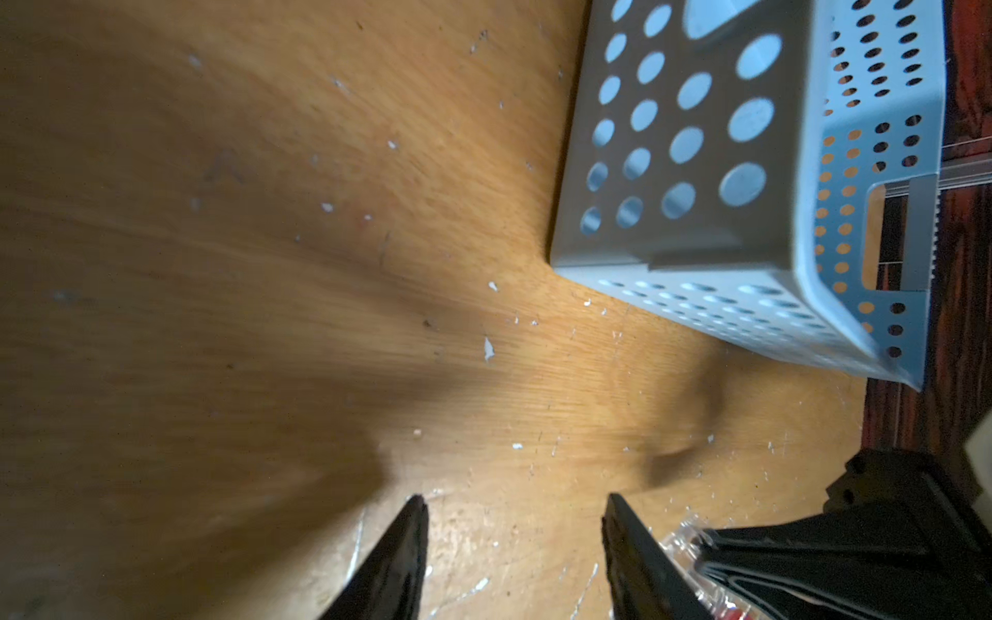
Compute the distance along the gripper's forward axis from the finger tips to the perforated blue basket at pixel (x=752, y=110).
0.027 meters.
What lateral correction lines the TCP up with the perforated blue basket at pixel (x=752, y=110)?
0.057 meters right.
